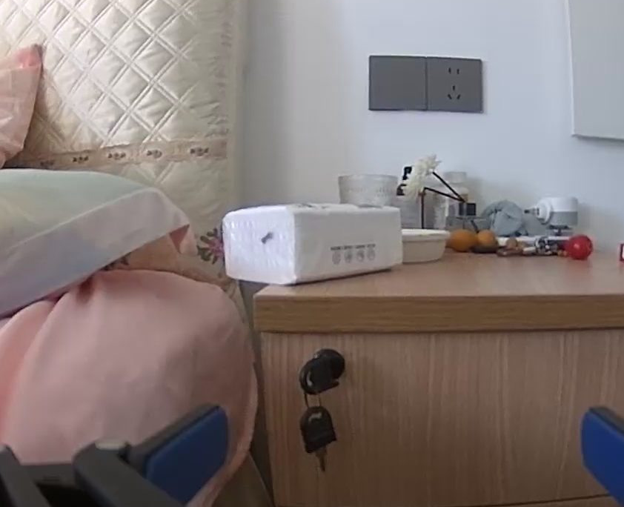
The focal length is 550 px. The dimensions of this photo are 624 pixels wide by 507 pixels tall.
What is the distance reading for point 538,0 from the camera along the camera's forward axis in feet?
2.474

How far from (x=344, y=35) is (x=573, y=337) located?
60.3 cm

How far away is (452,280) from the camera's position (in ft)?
1.382

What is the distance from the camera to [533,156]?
2.556 feet

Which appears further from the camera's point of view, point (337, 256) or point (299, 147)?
point (299, 147)

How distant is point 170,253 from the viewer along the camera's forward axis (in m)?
0.622

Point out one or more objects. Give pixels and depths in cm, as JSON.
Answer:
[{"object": "bed", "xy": [8, 368], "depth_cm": 26.6}, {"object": "key", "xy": [317, 428], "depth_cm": 35.1}, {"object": "wooden nightstand", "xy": [512, 302], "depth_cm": 34.9}, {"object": "white tissue pack", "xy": [312, 242], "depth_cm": 41.4}, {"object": "red ball", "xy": [580, 247], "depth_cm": 56.3}, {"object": "wall socket", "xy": [427, 83], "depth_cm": 78.2}]

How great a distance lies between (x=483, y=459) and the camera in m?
0.369

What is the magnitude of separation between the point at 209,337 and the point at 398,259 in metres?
0.197

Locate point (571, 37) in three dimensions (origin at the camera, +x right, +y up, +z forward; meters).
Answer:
(0.388, 0.344, 0.735)

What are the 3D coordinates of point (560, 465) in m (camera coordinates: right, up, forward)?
(0.184, -0.161, 0.362)

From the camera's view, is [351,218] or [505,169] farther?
[505,169]

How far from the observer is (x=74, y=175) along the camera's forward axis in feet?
1.574

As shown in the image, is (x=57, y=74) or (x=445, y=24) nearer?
(x=57, y=74)

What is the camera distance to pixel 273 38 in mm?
798

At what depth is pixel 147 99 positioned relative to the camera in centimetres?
68.0

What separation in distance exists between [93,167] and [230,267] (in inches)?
13.47

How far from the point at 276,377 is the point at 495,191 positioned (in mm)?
539
